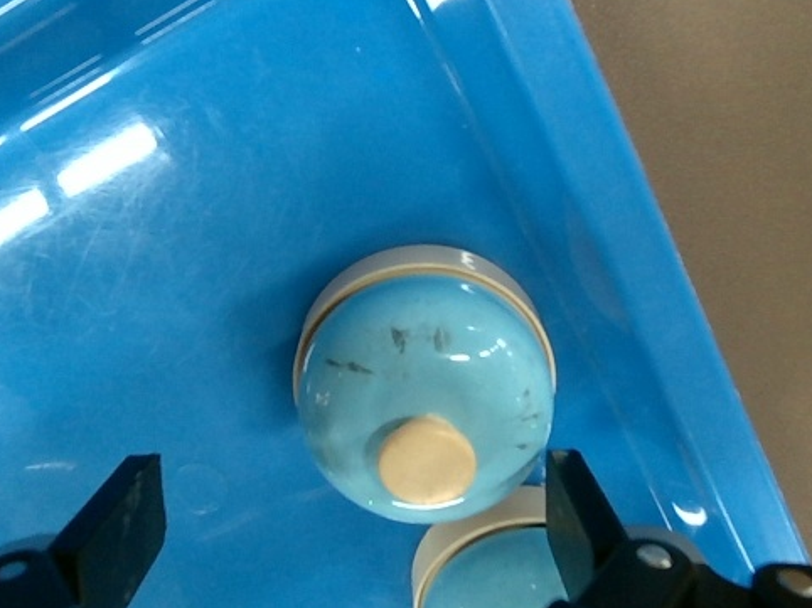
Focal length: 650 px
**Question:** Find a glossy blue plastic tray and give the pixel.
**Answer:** (595, 208)

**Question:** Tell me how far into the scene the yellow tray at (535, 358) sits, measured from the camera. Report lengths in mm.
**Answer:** not in frame

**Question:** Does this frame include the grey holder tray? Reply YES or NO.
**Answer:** NO

